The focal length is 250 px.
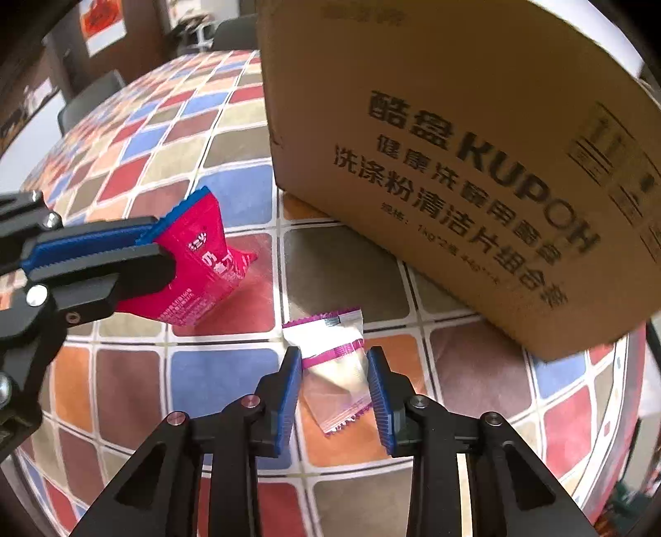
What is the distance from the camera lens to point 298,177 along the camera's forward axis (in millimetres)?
147

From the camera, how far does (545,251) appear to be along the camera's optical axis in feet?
0.247

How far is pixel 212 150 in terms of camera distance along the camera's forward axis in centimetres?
20.6

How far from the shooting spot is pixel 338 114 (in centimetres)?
9.3

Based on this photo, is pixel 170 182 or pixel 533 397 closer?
pixel 533 397

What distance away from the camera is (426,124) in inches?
2.90

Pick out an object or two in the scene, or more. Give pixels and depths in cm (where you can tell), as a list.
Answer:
- checkered tablecloth (231, 156): 20.0 cm
- open brown cardboard box (455, 144): 7.3 cm
- red snack packet (199, 269): 8.8 cm
- clear purple-striped candy wrapper (332, 362)

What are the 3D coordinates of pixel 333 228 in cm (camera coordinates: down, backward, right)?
(-3.7, -16.5, -0.1)

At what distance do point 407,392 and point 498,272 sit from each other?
0.071 m

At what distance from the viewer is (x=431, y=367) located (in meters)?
0.129

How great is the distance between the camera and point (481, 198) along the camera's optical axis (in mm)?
82

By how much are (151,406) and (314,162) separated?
0.172 metres

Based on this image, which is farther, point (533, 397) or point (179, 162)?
point (179, 162)

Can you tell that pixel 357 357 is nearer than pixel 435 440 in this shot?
No

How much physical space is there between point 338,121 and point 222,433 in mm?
126

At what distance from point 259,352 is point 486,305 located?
0.421ft

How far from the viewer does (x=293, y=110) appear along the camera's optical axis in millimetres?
104

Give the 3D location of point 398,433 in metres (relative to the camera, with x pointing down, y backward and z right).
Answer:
(0.046, -0.067, 0.020)
